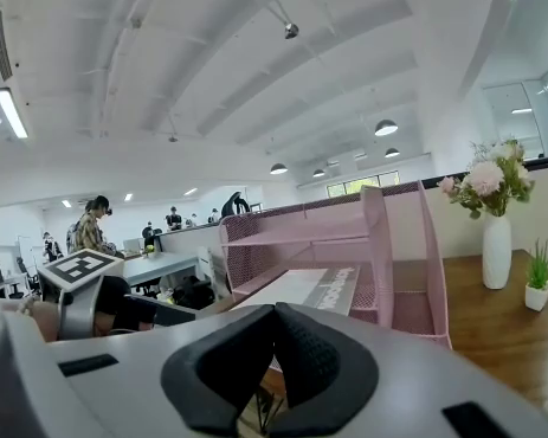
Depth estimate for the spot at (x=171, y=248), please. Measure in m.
2.11m
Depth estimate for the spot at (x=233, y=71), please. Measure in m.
2.68m
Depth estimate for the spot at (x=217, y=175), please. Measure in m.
4.99m
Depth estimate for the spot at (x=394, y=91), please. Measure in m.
3.17m
